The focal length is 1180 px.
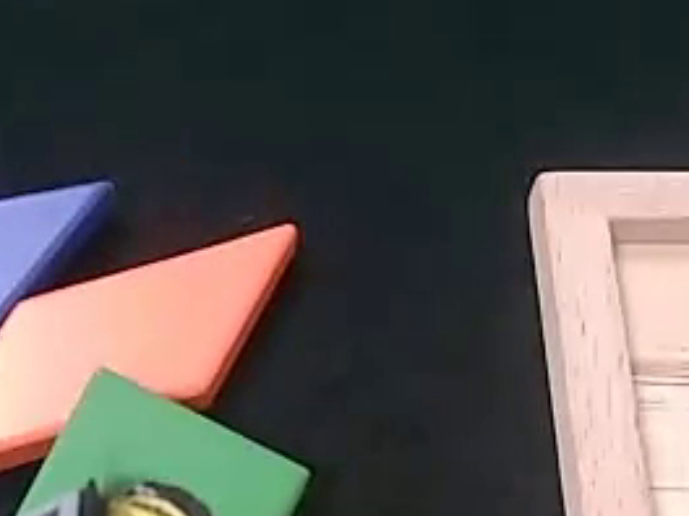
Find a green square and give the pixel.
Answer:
(194,467)

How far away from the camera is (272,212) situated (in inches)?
8.03

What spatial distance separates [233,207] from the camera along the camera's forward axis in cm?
20.3

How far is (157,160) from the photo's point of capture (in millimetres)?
207

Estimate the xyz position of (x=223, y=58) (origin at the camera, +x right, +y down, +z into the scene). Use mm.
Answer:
(-22, -37, 219)

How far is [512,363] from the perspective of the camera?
0.20 meters

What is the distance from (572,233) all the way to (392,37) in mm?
51

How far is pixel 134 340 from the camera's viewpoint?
18.1 centimetres

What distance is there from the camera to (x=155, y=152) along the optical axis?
0.680ft

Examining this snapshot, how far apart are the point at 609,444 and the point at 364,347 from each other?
0.129 feet

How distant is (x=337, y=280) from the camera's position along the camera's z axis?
0.20 m

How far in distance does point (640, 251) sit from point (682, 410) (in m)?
0.03

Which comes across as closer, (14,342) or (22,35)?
(14,342)

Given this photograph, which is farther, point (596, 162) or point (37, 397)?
point (596, 162)

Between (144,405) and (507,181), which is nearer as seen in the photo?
(144,405)

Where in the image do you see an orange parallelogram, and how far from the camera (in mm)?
[116, 345], 180 mm

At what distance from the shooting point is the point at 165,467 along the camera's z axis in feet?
0.55

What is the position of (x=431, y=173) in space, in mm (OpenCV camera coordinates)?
(15, -15, 211)

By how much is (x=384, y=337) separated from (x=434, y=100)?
0.157 feet
